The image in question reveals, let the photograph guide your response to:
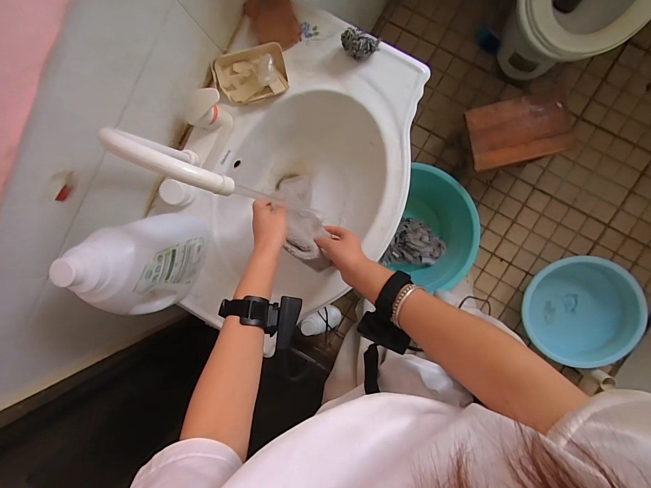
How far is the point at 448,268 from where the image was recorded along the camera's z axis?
119.6 centimetres

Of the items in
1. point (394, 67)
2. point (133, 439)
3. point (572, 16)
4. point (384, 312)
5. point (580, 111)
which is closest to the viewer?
point (384, 312)

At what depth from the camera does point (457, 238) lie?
1182mm

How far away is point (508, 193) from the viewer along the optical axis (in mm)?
1261

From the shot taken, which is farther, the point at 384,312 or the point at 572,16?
the point at 572,16

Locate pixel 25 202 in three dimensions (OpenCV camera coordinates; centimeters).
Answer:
(-37.0, -5.1, 40.0)

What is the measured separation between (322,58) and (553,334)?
4.159ft

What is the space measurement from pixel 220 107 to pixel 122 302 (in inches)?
14.56

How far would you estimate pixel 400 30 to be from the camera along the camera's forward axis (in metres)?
1.29

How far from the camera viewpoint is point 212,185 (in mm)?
362

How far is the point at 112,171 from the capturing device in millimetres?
510

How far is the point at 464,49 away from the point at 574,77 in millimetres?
418

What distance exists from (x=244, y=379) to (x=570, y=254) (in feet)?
4.45

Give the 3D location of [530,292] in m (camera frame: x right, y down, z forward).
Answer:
(0.737, 0.173, 1.169)

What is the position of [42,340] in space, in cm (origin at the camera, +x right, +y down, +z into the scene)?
(-48.5, 16.5, 55.5)

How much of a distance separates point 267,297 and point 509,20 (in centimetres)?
136.5

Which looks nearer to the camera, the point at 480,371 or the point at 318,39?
the point at 480,371

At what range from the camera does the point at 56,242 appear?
1.588 feet

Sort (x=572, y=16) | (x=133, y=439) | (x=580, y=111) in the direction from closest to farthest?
(x=133, y=439)
(x=572, y=16)
(x=580, y=111)

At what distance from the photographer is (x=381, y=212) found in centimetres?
57.6

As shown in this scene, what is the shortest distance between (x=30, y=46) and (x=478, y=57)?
4.690 feet

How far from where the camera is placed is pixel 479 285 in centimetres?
127.5

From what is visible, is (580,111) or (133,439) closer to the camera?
(133,439)
